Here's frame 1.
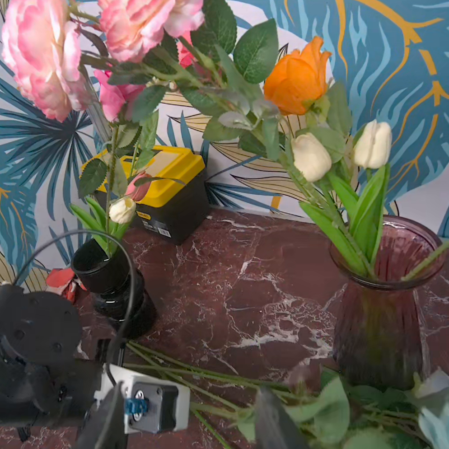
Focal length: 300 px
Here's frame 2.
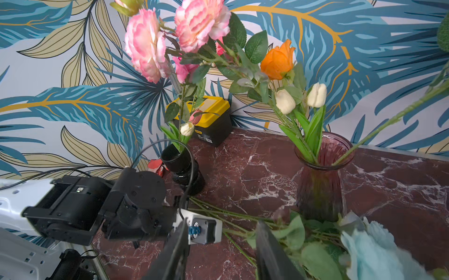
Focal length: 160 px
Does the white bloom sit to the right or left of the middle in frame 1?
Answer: Right
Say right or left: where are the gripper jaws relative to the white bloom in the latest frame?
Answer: Left
